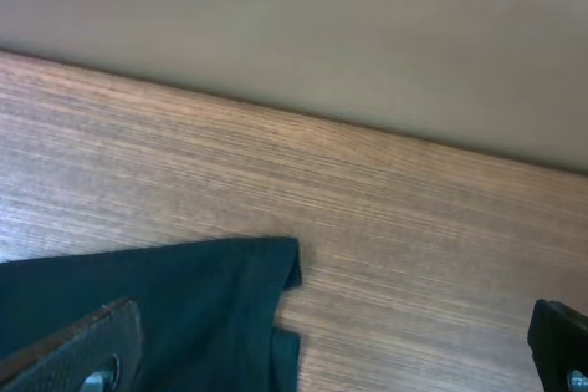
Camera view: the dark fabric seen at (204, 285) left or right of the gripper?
left
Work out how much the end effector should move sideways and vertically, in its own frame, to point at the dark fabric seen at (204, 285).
66 millimetres to the left; 55 millimetres down
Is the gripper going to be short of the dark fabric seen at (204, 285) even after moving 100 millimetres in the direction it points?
No
